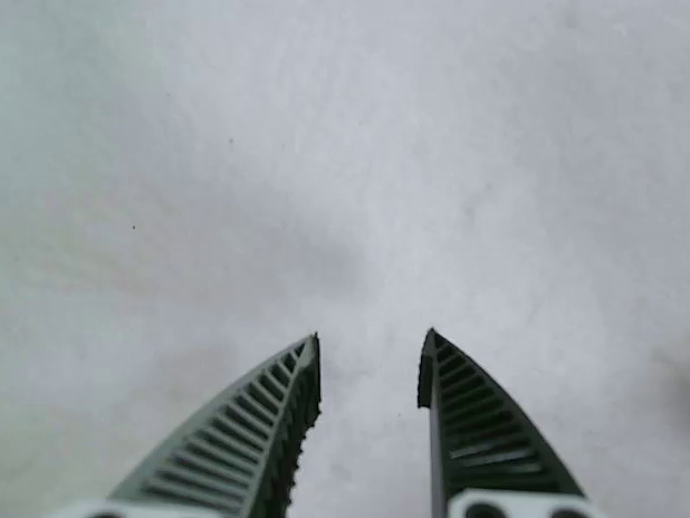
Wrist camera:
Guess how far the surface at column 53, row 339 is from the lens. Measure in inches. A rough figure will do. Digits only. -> 5
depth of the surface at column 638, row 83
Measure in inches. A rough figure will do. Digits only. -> 6
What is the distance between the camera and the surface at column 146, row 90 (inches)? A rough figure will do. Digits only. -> 5
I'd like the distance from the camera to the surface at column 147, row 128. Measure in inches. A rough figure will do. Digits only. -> 5
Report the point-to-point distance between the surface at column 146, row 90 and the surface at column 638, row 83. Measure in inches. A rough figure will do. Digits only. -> 5
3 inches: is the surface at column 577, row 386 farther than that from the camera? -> Yes
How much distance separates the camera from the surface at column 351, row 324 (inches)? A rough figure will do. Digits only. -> 6
